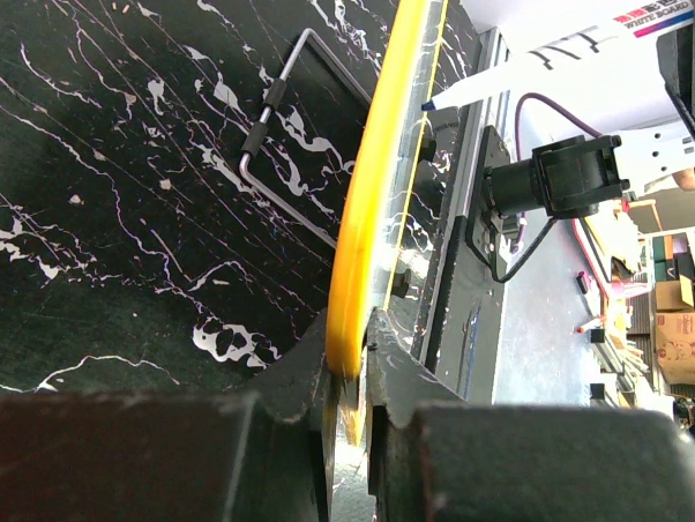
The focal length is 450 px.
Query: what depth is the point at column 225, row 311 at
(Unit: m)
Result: 0.275
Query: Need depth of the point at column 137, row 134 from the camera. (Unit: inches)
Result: 9.8
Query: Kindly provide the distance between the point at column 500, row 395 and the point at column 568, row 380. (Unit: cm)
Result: 26.7
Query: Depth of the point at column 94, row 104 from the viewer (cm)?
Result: 23.5
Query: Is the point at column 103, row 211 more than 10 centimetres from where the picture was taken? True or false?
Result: True
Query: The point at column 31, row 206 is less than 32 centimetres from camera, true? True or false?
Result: True
